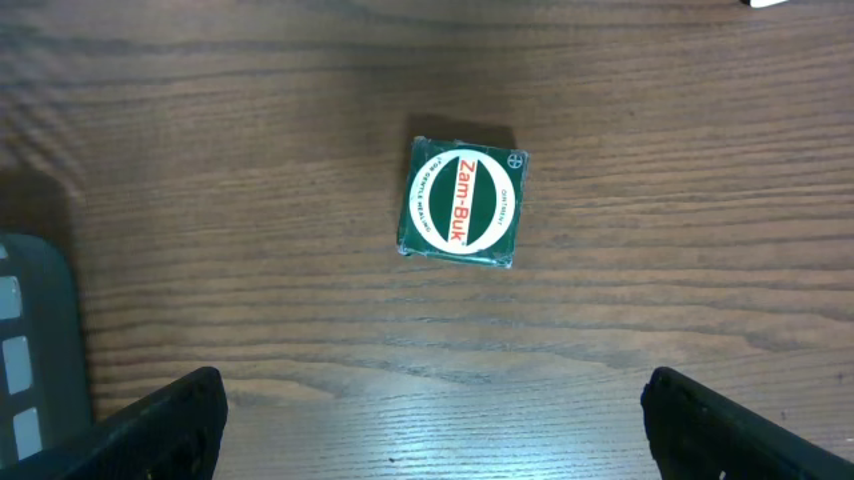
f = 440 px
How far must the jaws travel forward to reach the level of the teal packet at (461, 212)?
142 mm

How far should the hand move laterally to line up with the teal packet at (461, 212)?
17 mm to the right

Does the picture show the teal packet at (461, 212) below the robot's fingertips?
no

